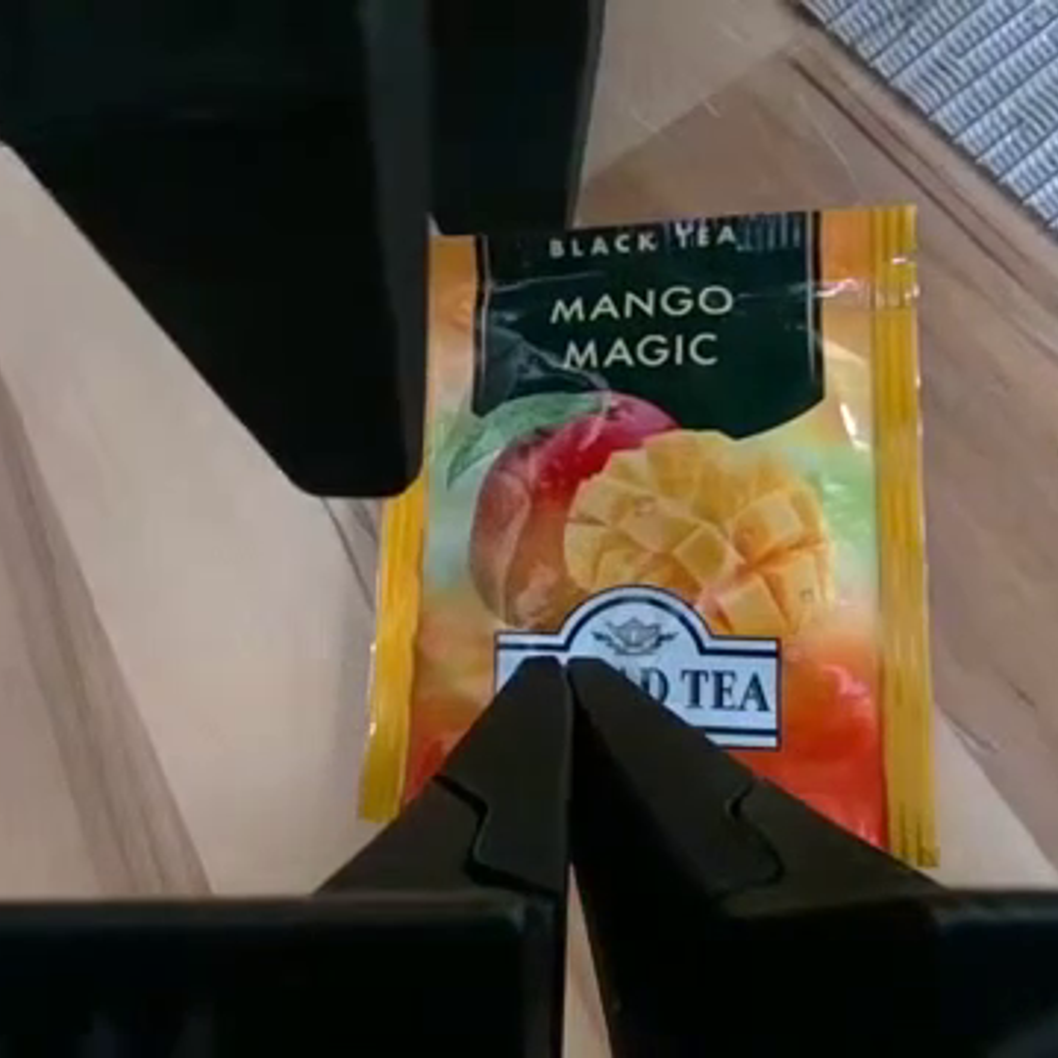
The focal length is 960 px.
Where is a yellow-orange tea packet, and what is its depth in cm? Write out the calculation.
Pixel: (656, 518)
Opposite edges: (383, 554), (920, 535)
Apparent span = √((920 − 383)² + (554 − 535)²) = 537 px
Real span ≈ 6.1 cm
Depth = focal length × real span ÷ apparent span = 960 × 6.1 ÷ 537 = 10.9 cm
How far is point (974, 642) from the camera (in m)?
0.104
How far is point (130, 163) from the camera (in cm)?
6.7
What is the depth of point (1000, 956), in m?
0.035
